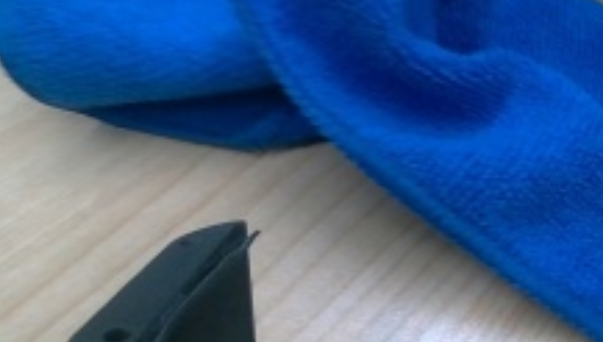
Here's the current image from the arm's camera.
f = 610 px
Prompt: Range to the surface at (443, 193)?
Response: 12.8 cm.

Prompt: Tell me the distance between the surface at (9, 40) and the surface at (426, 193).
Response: 10.8 cm.

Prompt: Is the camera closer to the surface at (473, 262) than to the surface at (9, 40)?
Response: Yes.

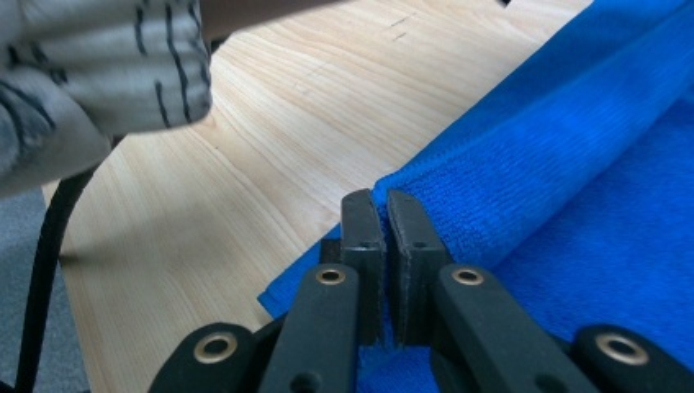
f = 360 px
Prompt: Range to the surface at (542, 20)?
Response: 28.2 cm.

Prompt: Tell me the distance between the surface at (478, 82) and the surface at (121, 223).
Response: 25.5 cm.

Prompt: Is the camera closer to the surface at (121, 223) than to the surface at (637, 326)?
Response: No.

